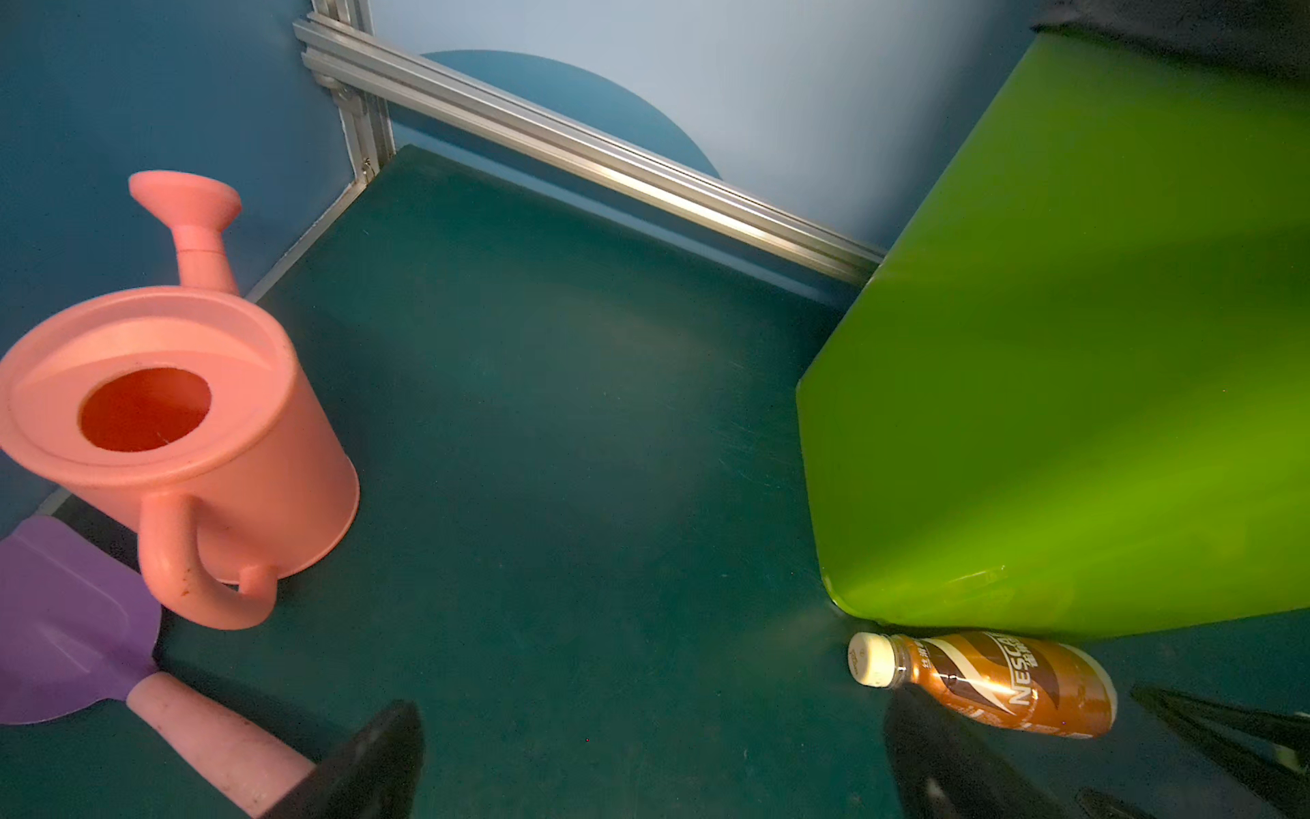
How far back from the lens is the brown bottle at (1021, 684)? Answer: 11.9 inches.
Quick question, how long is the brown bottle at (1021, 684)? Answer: 7.0 inches.
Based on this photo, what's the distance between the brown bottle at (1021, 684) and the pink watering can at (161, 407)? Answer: 19.6 inches.
